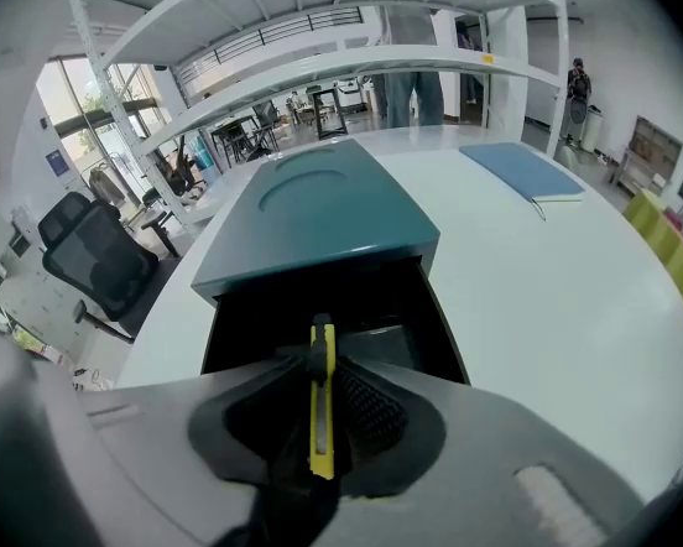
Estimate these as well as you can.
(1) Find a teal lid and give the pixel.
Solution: (x=313, y=215)
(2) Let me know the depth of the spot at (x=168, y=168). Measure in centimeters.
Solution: Approximately 170.6 cm.
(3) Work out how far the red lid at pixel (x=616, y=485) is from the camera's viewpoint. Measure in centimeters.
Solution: I can't see the red lid here.
